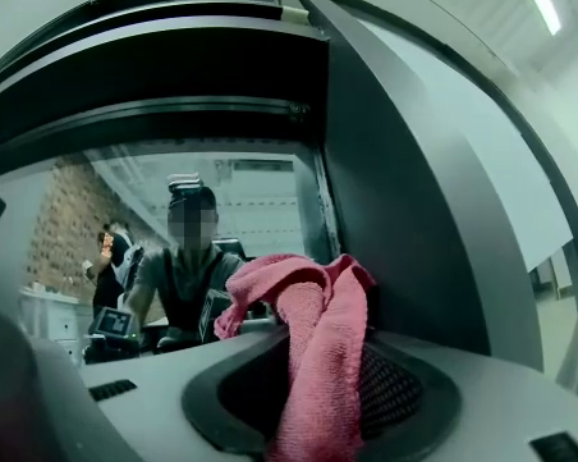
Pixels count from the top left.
> How far does the camera sit from pixel 382,367?
Options: 0.4 in | 0.7 in | 2.3 in | 1.3 in
2.3 in
> In this picture, how far from the camera is pixel 397,99?
Options: 1.8 in | 1.0 in | 3.1 in | 5.6 in
3.1 in
> When you look at this picture and think about how far things are from the camera, which would you say is nearer, pixel 349,323 or pixel 375,254?
Options: pixel 375,254 | pixel 349,323
pixel 349,323
> Can you tell how far pixel 439,158 is from the camera?
Options: 0.9 in | 4.3 in | 2.6 in | 1.5 in
2.6 in
> which is nearer, pixel 328,214 or pixel 412,287
Options: pixel 328,214 | pixel 412,287
pixel 412,287
> Any idea how far pixel 439,158 is from pixel 382,367?
Options: 2.0 in | 3.6 in
3.6 in
> Estimate how far pixel 397,99 lies from pixel 349,323 in the physical scene.
Options: 8.6 in | 4.6 in | 16.1 in
4.6 in
